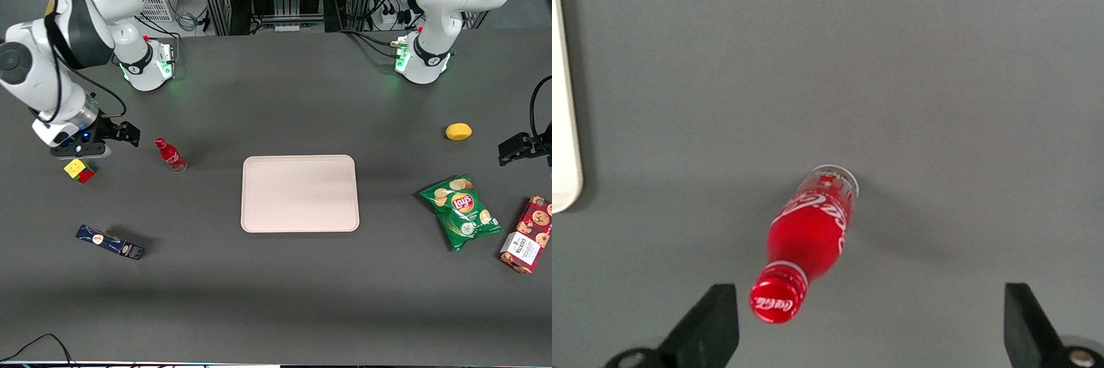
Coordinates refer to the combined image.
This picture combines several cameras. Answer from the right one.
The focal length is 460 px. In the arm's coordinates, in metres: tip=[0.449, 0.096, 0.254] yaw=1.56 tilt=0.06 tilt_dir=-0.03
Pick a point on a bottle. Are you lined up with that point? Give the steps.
Bottle: at (805, 245)
Going straight down, the gripper lands at: (885, 139)
Gap right in the image ≈ -0.049 m
Gap up in the image ≈ -0.040 m
Image right, in the arm's axes = (cos(yaw), sin(yaw)) = (cos(1.56), sin(1.56)) = (0.011, 1.000)
Image up, in the arm's axes = (-sin(yaw), cos(yaw)) = (-1.000, 0.011)
Move = gap right × image right + gap up × image up = -0.049 × (0.011, 1.000) + (-0.040) × (-1.000, 0.011) = (0.039, -0.049) m
New position = tip + move = (0.449, 0.096) + (0.039, -0.049) = (0.488, 0.047) m
Length of the move = √(0.039² + (-0.049)²) = 0.063 m
Lined up (within 0.02 m)? 0.063 ≥ 0.02, so no
